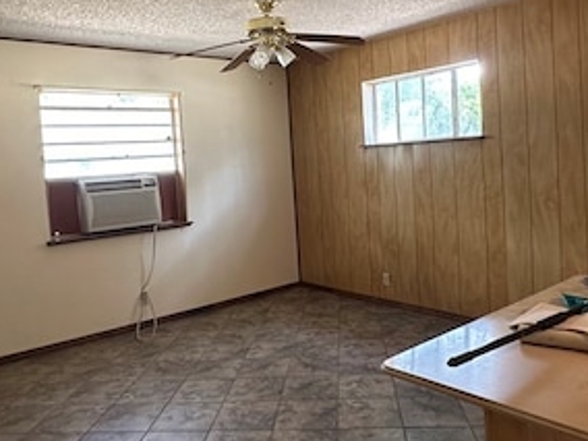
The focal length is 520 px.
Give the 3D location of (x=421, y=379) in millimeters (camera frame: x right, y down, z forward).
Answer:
(315, 385, 1314)

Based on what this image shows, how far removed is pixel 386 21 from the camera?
3767 mm

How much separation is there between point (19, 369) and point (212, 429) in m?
1.77

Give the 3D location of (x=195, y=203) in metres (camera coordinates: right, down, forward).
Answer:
(-0.88, -0.18, 4.72)

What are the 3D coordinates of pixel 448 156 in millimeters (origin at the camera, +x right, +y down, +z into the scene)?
(1204, -520, 4011)

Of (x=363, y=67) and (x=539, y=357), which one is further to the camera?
(x=363, y=67)

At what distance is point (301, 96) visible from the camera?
16.8 feet

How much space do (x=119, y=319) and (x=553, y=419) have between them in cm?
382

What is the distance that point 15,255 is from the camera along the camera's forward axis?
3.82m

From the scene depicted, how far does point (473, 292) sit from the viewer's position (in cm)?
402

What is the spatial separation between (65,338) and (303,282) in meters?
2.35

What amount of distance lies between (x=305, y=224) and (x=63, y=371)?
2.61 meters

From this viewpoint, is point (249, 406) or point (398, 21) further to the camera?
point (398, 21)

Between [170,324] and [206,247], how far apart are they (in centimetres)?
73

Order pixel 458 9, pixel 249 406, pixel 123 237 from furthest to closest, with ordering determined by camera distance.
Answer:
pixel 123 237
pixel 458 9
pixel 249 406

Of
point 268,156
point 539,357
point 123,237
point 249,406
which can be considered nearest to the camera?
point 539,357

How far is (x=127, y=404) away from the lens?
3076mm

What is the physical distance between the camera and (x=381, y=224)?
4.60 metres

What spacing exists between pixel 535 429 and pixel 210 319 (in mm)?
3565

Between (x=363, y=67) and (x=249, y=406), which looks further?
(x=363, y=67)

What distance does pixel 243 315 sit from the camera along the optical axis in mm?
4680

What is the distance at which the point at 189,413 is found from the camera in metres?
2.93

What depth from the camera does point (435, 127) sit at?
161 inches
